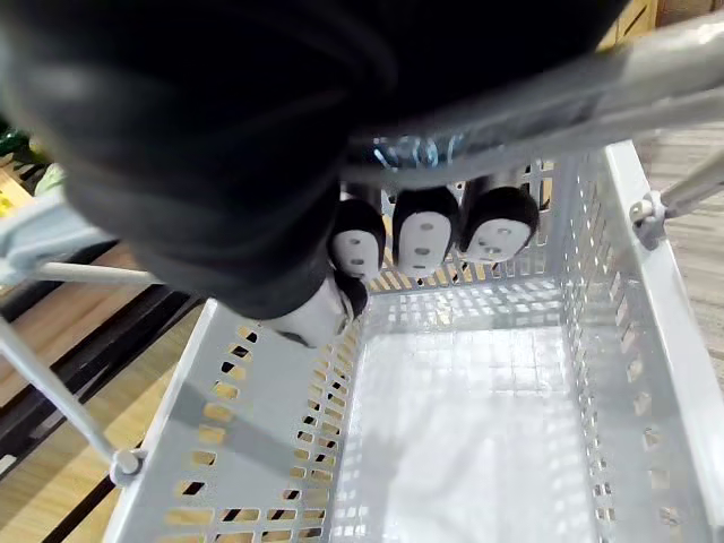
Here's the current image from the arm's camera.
Question: Which one is less deep in the scene, the point at (361, 171) or the point at (194, 470)?
Answer: The point at (361, 171)

Question: What's the straight distance from the point at (516, 101) over to the point at (627, 432)? Answer in cm.
Answer: 18.0cm

Question: depth from camera for the point at (516, 101)
Answer in cm.
Answer: 5.8cm

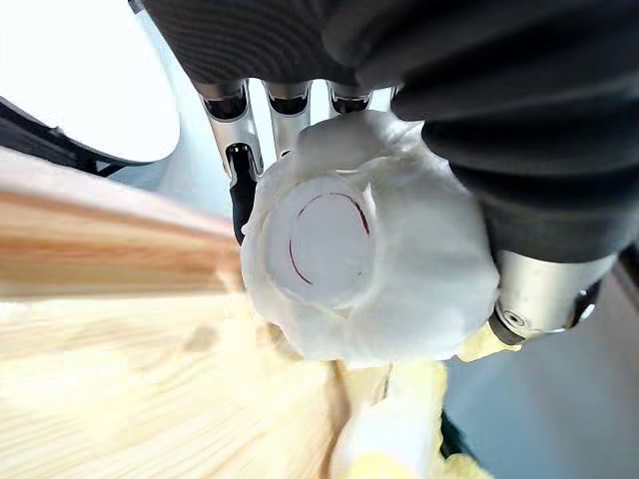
Question: Which one is less deep in the scene, the point at (428, 242) or the point at (213, 431)?
Answer: The point at (428, 242)

Question: What's the straight distance from the point at (446, 157) over to the point at (73, 399)? Answer in cm.
Answer: 19.8cm

Question: depth from camera for the point at (73, 399)
Answer in cm.
Answer: 15.0cm

